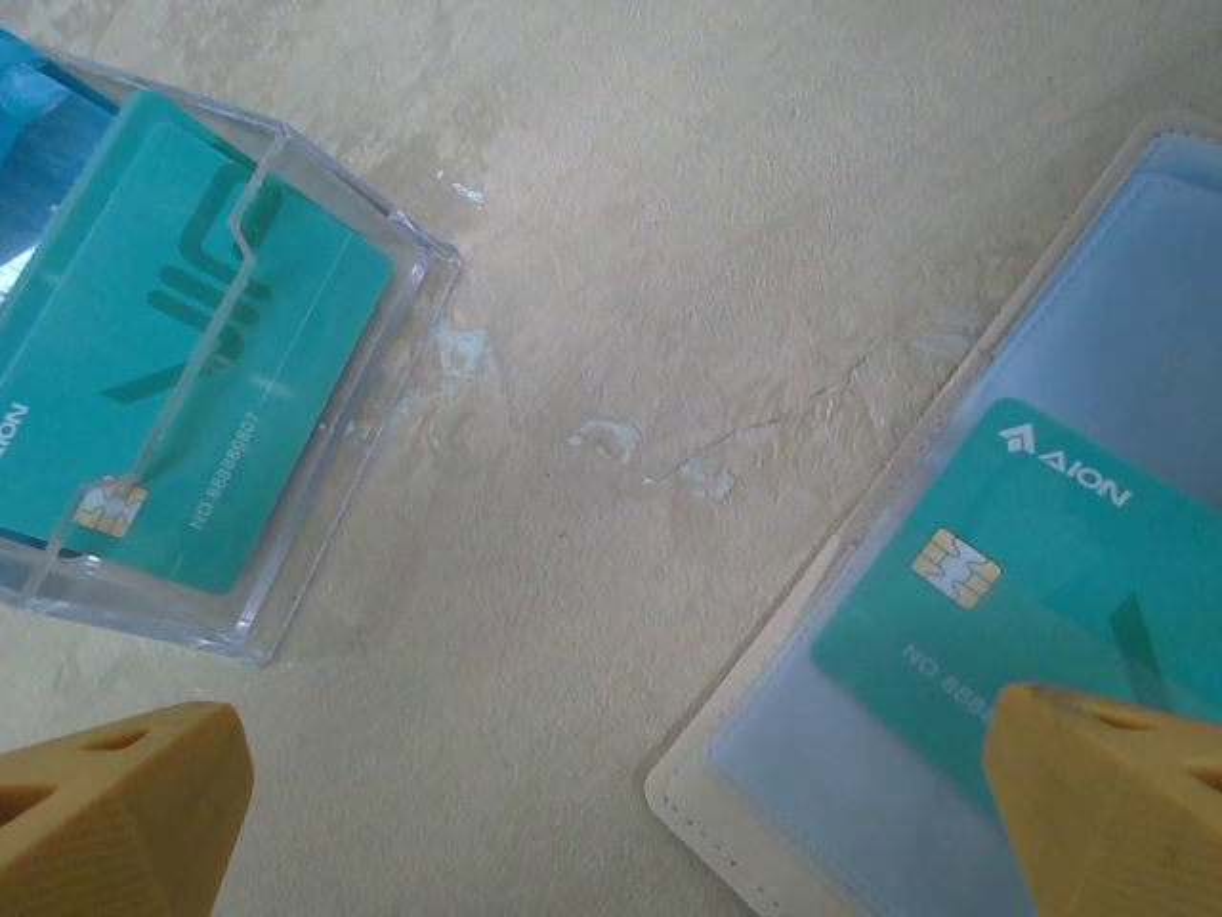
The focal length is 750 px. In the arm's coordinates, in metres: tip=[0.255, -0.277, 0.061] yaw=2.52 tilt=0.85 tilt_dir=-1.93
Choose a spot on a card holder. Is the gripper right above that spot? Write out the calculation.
Card holder: pixel (821, 812)
Going straight down, the gripper lands at: (678, 727)
Offset right in the image ≈ 0.024 m
Offset up in the image ≈ -0.013 m
Image right, in the arm's axes = (cos(yaw), sin(yaw)) = (cos(2.52), sin(2.52)) = (-0.813, 0.582)
Image up, in the arm's axes = (-sin(yaw), cos(yaw)) = (-0.582, -0.813)
Move = offset right × image right + offset up × image up = 0.024 × (-0.813, 0.582) + (-0.013) × (-0.582, -0.813) = (-0.012, 0.025) m
New position = tip + move = (0.255, -0.277) + (-0.012, 0.025) = (0.243, -0.252) m
Distance to move = √((-0.012)² + 0.025²) = 0.028 m
Lined up (within 0.02 m)? 0.028 ≥ 0.02, so no
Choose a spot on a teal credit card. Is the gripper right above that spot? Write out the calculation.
Teal credit card: pixel (1045, 562)
Going straight down, the gripper lands at: (678, 727)
Offset right in the image ≈ 0.061 m
Offset up in the image ≈ 0.024 m
Image right, in the arm's axes = (cos(yaw), sin(yaw)) = (cos(2.52), sin(2.52)) = (-0.813, 0.582)
Image up, in the arm's axes = (-sin(yaw), cos(yaw)) = (-0.582, -0.813)
Move = offset right × image right + offset up × image up = 0.061 × (-0.813, 0.582) + 0.024 × (-0.582, -0.813) = (-0.064, 0.016) m
New position = tip + move = (0.255, -0.277) + (-0.064, 0.016) = (0.191, -0.261) m
Distance to move = √((-0.064)² + 0.016²) = 0.066 m
Lined up (within 0.02 m)? 0.066 ≥ 0.02, so no
